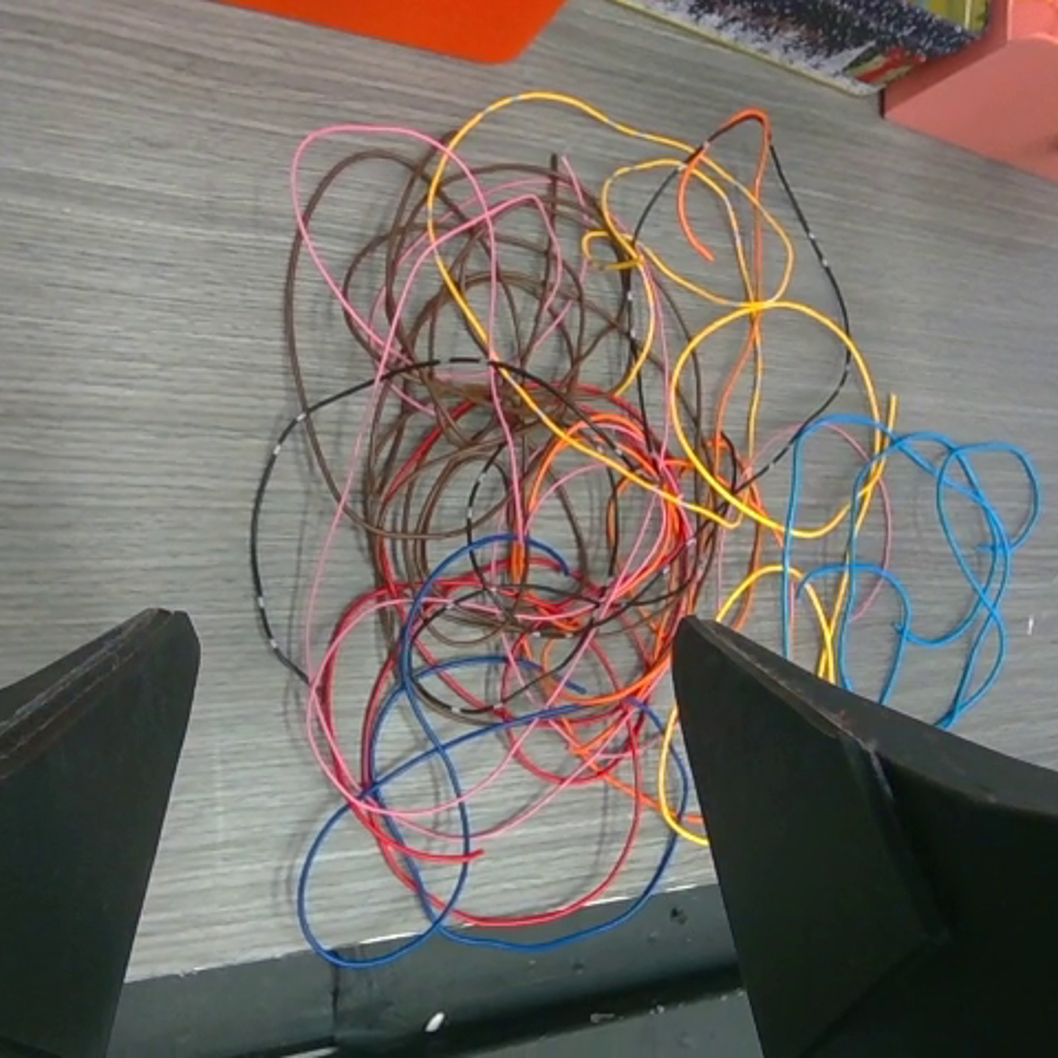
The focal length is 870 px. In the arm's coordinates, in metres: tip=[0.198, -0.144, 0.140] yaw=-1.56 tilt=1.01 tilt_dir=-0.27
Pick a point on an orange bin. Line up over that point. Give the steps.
Orange bin: at (486, 31)
Where the gripper would land: (267, 623)
Error right in the picture ≈ 0.063 m
Error up in the picture ≈ 0.194 m
Picture right, in the arm's axes = (cos(yaw), sin(yaw)) = (cos(-1.56), sin(-1.56)) = (0.011, -1.000)
Picture up, in the arm's axes = (-sin(yaw), cos(yaw)) = (1.000, 0.011)
Move = error right × picture right + error up × picture up = 0.063 × (0.011, -1.000) + 0.194 × (1.000, 0.011) = (0.195, -0.061) m
Goal = tip + move = (0.198, -0.144) + (0.195, -0.061) = (0.393, -0.205) m
Distance to move = √(0.195² + (-0.061)²) = 0.204 m
Lined up to begin with (within 0.02 m)? 0.204 ≥ 0.02, so no
